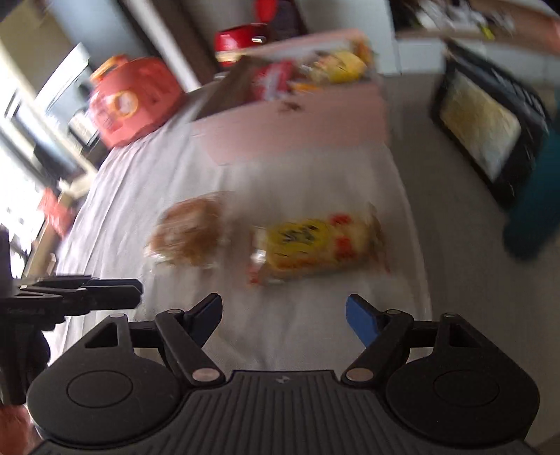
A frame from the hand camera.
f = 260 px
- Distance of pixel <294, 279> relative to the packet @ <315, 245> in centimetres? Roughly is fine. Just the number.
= 3
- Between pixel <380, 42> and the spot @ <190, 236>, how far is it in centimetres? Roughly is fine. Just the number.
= 147
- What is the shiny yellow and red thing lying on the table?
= A snack packet
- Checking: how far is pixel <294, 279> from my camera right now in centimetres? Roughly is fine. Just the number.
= 19
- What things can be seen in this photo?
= A white table with a yellow and red packet, a clear-wrapped brownish item, a red-orange rounded object and an open box of colorful items, plus black gripper parts.
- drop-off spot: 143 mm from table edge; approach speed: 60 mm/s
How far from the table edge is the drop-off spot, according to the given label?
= The drop-off spot is given as 143 mm from the table edge.
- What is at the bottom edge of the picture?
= The black fingers and body of a gripper are at the bottom edge.
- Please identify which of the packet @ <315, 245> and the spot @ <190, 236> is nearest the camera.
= packet
